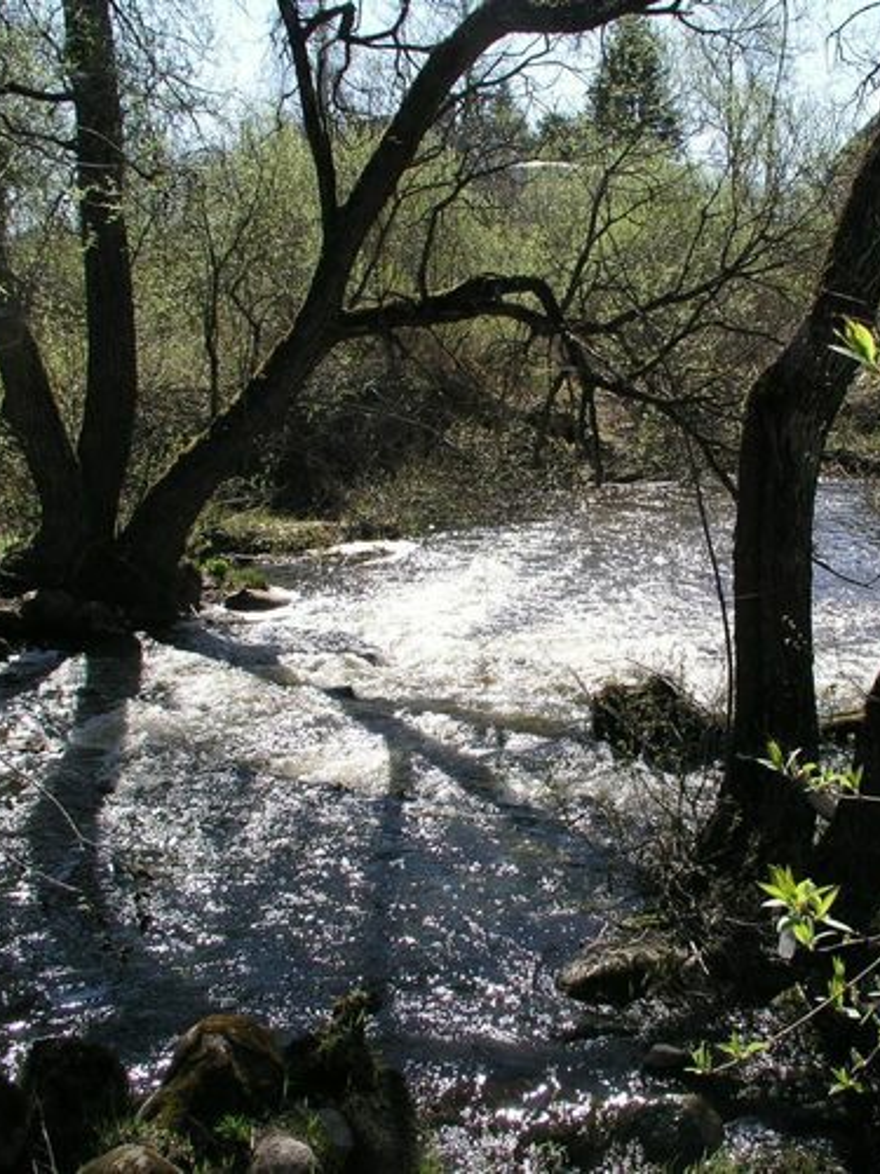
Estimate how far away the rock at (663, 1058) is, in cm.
557.0
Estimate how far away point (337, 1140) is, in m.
4.86
